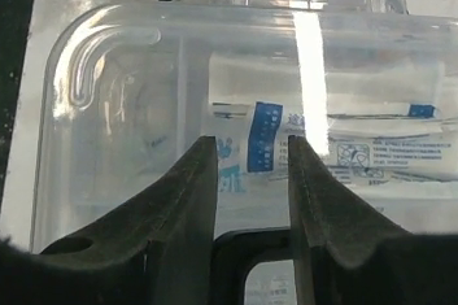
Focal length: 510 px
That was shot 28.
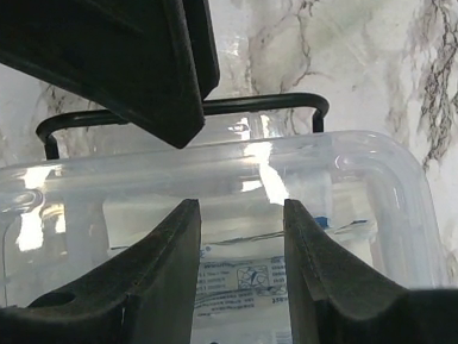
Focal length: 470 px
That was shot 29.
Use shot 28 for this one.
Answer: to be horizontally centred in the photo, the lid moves left.
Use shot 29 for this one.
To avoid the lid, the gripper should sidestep right.
